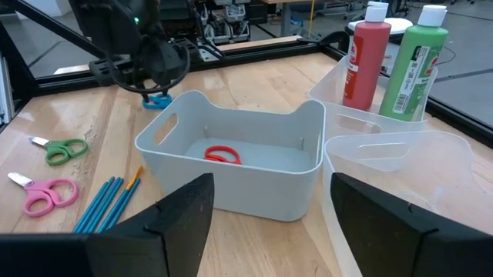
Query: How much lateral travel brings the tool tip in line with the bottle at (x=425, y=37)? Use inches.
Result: 8.6 right
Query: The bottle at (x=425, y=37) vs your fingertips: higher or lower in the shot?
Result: Higher.
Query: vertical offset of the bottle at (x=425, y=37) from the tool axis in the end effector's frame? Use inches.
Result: 2.7 up
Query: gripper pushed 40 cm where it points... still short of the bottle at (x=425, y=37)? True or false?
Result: False.
